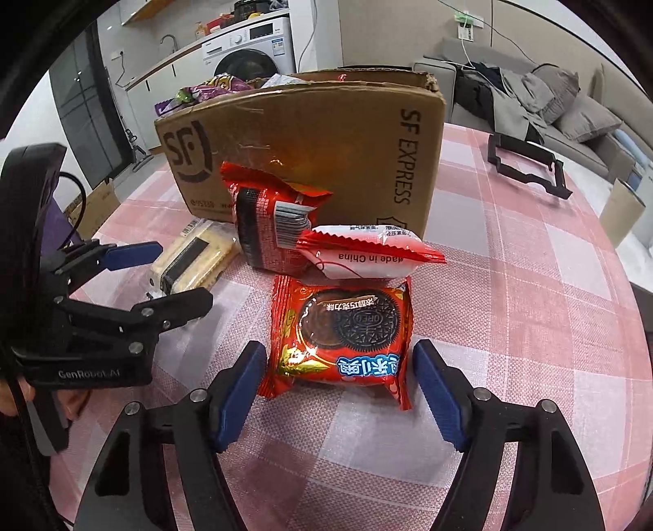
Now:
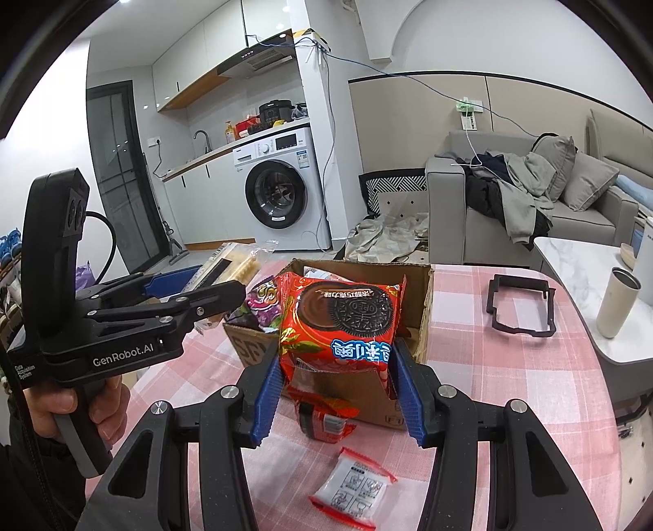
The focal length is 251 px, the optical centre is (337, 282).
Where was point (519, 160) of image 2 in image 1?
[516, 76]
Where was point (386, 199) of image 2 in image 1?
hidden
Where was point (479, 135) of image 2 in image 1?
[475, 47]
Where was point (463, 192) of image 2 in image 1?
[451, 88]
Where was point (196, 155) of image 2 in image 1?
[162, 57]
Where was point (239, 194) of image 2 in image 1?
hidden
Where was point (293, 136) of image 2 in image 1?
[269, 25]
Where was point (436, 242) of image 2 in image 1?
hidden
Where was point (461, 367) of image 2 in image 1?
[468, 200]
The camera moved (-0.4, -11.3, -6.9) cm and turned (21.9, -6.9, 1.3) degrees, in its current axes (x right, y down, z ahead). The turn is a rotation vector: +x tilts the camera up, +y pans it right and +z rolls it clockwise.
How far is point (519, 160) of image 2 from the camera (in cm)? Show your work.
In image 1: (516, 76)
Lens distortion: too large to triangulate
Depth by eye ≈ 112.1 cm
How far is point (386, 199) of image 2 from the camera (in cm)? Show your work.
In image 1: hidden, so can't triangulate
Depth by eye ≈ 205.4 cm
